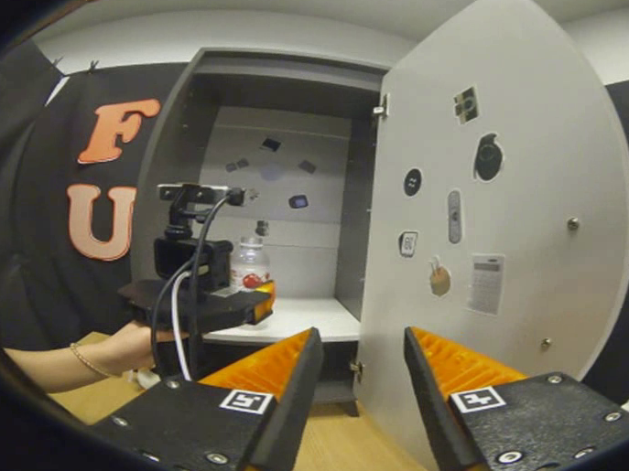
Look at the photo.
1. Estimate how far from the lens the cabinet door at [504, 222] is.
around 7.0 inches
